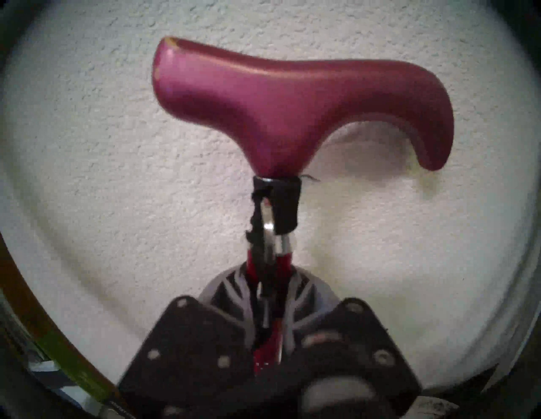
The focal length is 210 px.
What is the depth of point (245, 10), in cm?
7.9
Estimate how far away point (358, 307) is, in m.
0.08
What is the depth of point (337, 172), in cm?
11.3
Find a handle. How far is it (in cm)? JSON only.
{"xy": [279, 108], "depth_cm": 5.9}
